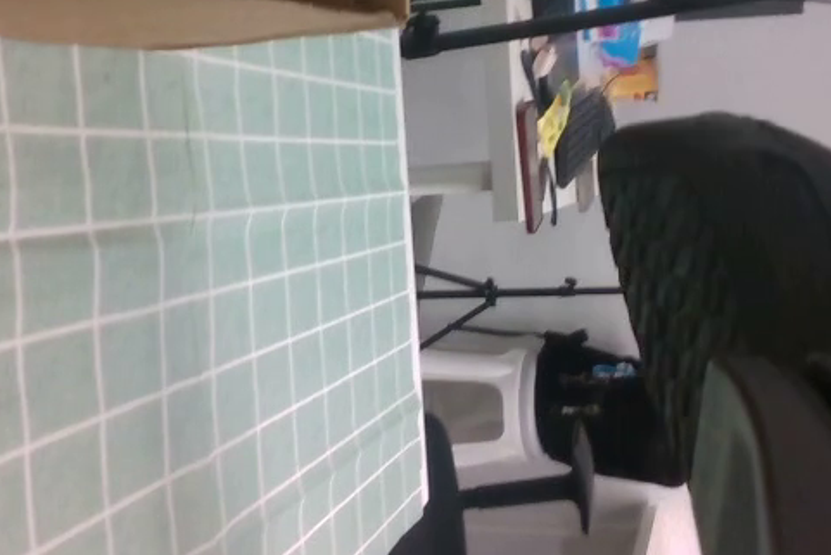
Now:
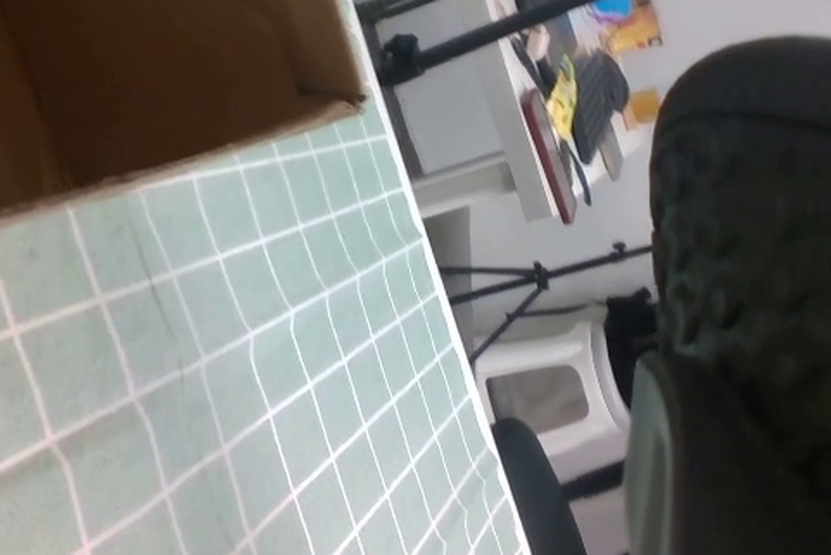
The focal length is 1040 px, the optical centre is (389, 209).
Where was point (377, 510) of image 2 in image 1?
[314, 400]
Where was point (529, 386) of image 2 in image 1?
[452, 398]
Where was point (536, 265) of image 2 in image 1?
[489, 281]
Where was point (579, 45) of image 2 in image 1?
[581, 78]
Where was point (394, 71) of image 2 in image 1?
[412, 46]
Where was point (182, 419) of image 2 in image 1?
[185, 254]
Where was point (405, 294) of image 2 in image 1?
[378, 233]
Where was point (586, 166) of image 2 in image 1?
[560, 189]
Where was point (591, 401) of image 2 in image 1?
[507, 425]
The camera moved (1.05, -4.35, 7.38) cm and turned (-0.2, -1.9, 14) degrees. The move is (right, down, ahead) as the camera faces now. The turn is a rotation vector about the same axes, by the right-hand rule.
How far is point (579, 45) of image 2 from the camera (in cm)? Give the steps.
In image 1: (581, 78)
Lens distortion: small
Corrected for the turn = (581, 78) rotated by (0.2, 1.9, -14) degrees = (578, 26)
Parallax in y = 26 - 45 = -19 px
Pixels from centre = 26 - 209 = -183 px
Depth = (focal length * move down - pixels from centre * move ahead) / parallax = (1040 * (-4.35) - (-183) * 7.38) / (-19) = (-4524 - (-1350.54)) / (-19) = -3173.46 / (-19) = 167.0 cm
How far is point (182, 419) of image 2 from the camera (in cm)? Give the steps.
In image 1: (185, 254)
Lens distortion: small
Corrected for the turn = (185, 254) rotated by (0.2, 1.9, -14) degrees = (237, 294)
Parallax in y = 294 - 419 = -125 px
Pixels from centre = 294 - 209 = 85 px
Depth = (focal length * move down - pixels from centre * move ahead) / parallax = (1040 * (-4.35) - 85 * 7.38) / (-125) = (-4524 - 627.3) / (-125) = -5151.3 / (-125) = 41.2 cm
